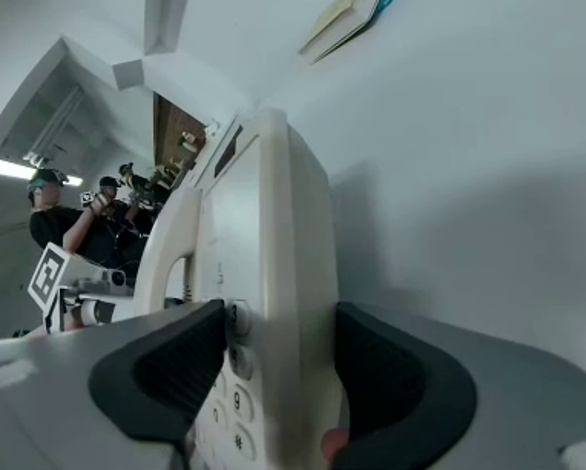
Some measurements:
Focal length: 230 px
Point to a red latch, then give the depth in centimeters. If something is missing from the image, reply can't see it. can't see it
Tell me which of the point at 200,86 and the point at 376,278 is more distant from the lens. point at 200,86
Does the point at 424,244 fall at a range of less than 5.6 centimetres from the camera? No
